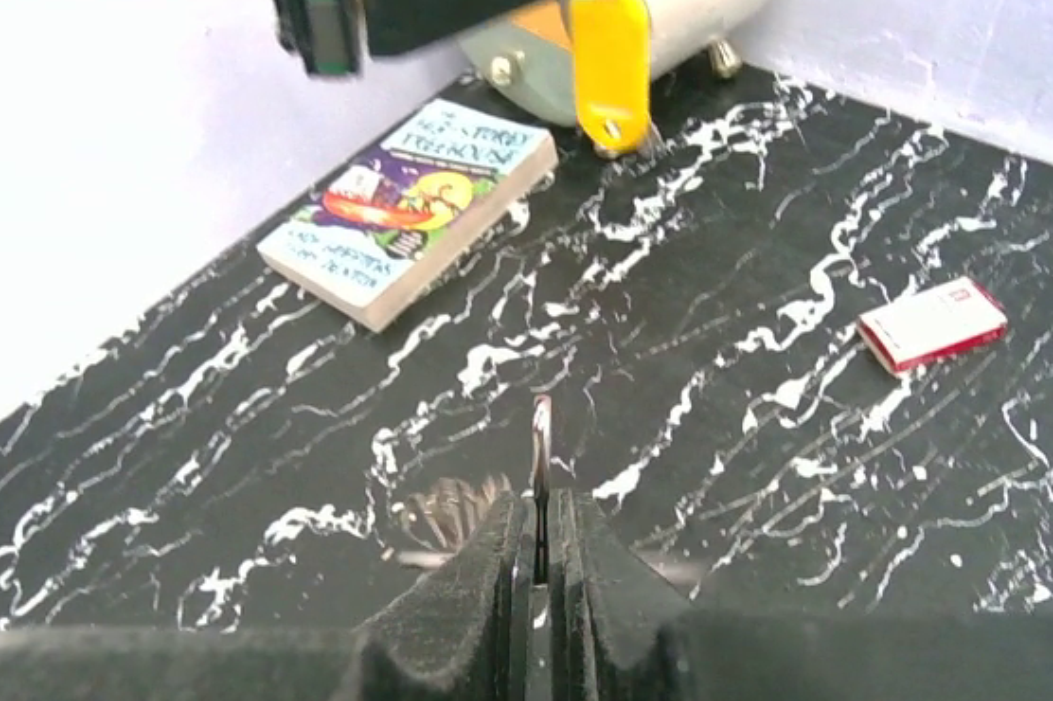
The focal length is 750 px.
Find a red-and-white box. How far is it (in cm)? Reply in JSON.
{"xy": [953, 317], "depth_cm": 41.8}
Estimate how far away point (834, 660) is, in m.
0.03
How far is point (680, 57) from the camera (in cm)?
54.1
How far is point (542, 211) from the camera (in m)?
0.55
